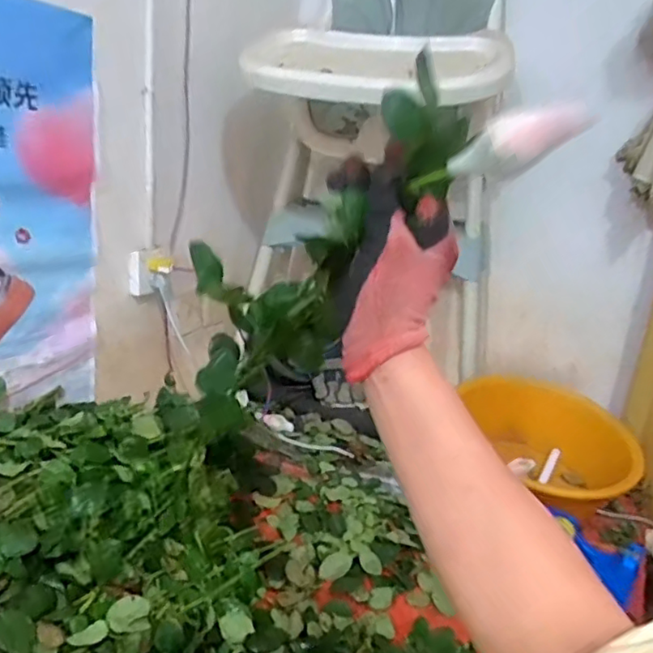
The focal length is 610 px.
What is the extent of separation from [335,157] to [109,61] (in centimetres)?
46.8

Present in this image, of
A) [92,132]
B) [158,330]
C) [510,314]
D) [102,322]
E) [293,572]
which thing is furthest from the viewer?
[510,314]

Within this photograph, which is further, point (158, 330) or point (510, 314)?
point (510, 314)

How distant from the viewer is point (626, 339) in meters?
1.29

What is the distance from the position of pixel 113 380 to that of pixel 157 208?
342mm

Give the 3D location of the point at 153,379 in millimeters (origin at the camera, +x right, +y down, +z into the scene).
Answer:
(-356, 109, 1253)

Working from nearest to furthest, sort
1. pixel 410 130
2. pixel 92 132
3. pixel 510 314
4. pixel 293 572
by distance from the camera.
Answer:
pixel 410 130 → pixel 293 572 → pixel 92 132 → pixel 510 314

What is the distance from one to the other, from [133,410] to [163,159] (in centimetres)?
48.3

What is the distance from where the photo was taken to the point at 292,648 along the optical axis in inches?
30.77

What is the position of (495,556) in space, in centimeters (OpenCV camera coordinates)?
(9.6, 13.1, 34.6)

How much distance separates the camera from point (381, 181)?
16.34 inches

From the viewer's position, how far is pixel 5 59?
85.7 cm

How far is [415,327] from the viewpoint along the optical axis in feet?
1.27

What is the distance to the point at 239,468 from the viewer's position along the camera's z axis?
1.14 m

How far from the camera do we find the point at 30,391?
102.2 centimetres

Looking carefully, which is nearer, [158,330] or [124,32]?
[124,32]

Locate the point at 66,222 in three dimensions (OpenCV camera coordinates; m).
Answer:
(-0.433, -0.174, 1.014)

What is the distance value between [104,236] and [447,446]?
2.972ft

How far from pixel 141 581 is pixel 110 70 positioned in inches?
32.50

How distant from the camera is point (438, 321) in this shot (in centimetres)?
150.3

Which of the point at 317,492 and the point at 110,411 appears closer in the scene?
the point at 110,411

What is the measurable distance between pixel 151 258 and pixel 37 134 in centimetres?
31.8

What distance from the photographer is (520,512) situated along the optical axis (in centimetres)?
36.0
